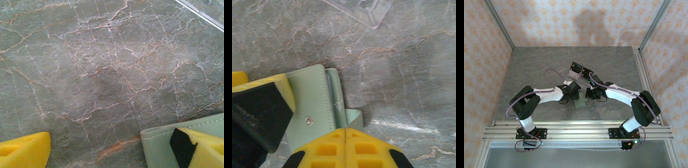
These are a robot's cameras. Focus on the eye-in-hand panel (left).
In camera coordinates, the card holder @ (157,147) has a depth of 93 millimetres.
In camera coordinates, point (212,66) has a depth of 103 millimetres.
In camera coordinates, point (27,43) has a depth of 94 millimetres.
